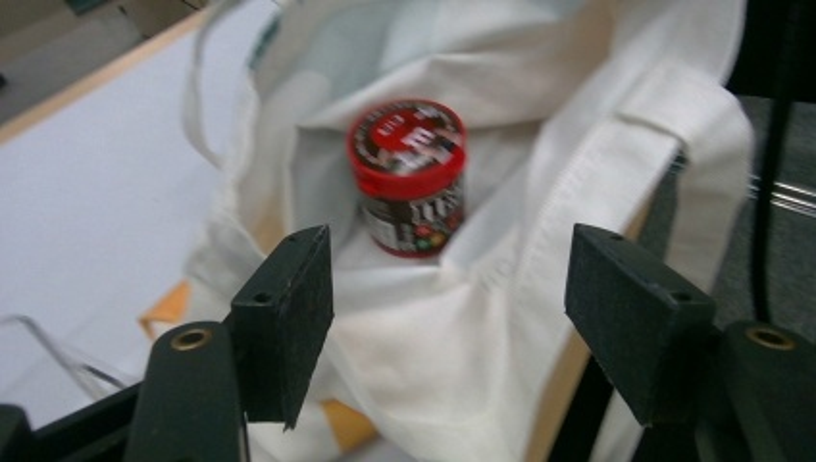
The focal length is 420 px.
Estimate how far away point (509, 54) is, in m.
0.270
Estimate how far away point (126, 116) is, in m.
0.393
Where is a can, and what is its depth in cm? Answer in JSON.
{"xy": [407, 135], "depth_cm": 22.0}
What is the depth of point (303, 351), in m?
0.078
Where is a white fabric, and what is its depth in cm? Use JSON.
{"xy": [437, 339], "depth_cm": 19.3}
